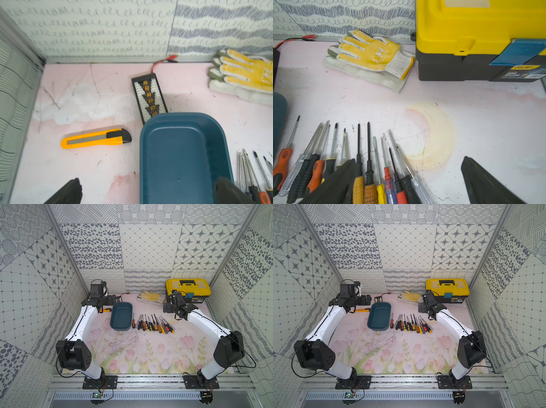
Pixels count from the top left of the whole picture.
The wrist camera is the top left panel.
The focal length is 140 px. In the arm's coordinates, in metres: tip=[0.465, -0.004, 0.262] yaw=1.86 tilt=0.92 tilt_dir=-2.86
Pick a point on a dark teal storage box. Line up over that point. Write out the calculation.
Dark teal storage box: pixel (179, 170)
Where the gripper would land: (148, 182)
Gap right in the picture ≈ 0.065 m
Gap up in the picture ≈ 0.021 m
Picture right, in the arm's axes = (cos(yaw), sin(yaw)) = (cos(1.86), sin(1.86)) = (-0.285, 0.958)
Picture up, in the arm's axes = (-sin(yaw), cos(yaw)) = (-0.958, -0.285)
Move = gap right × picture right + gap up × picture up = 0.065 × (-0.285, 0.958) + 0.021 × (-0.958, -0.285) = (-0.039, 0.056) m
Target = tip + move = (0.465, -0.004) + (-0.039, 0.056) = (0.426, 0.052) m
Distance to move = √((-0.039)² + 0.056²) = 0.068 m
Lined up to begin with (within 0.02 m)? 0.068 ≥ 0.02, so no
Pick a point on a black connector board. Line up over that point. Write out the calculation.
Black connector board: pixel (149, 97)
Where the gripper would land: (148, 182)
Gap right in the picture ≈ 0.002 m
Gap up in the picture ≈ 0.183 m
Picture right, in the arm's axes = (cos(yaw), sin(yaw)) = (cos(1.86), sin(1.86)) = (-0.285, 0.958)
Picture up, in the arm's axes = (-sin(yaw), cos(yaw)) = (-0.958, -0.285)
Move = gap right × picture right + gap up × picture up = 0.002 × (-0.285, 0.958) + 0.183 × (-0.958, -0.285) = (-0.176, -0.050) m
Target = tip + move = (0.465, -0.004) + (-0.176, -0.050) = (0.289, -0.054) m
Distance to move = √((-0.176)² + (-0.050)²) = 0.183 m
Lined up to begin with (within 0.02 m)? 0.183 ≥ 0.02, so no
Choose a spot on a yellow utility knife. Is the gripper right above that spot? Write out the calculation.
Yellow utility knife: pixel (95, 137)
Where the gripper would land: (148, 182)
Gap right in the picture ≈ -0.123 m
Gap up in the picture ≈ 0.087 m
Picture right, in the arm's axes = (cos(yaw), sin(yaw)) = (cos(1.86), sin(1.86)) = (-0.285, 0.958)
Picture up, in the arm's axes = (-sin(yaw), cos(yaw)) = (-0.958, -0.285)
Move = gap right × picture right + gap up × picture up = -0.123 × (-0.285, 0.958) + 0.087 × (-0.958, -0.285) = (-0.048, -0.143) m
Target = tip + move = (0.465, -0.004) + (-0.048, -0.143) = (0.417, -0.147) m
Distance to move = √((-0.048)² + (-0.143)²) = 0.151 m
Lined up (within 0.02 m)? 0.151 ≥ 0.02, so no
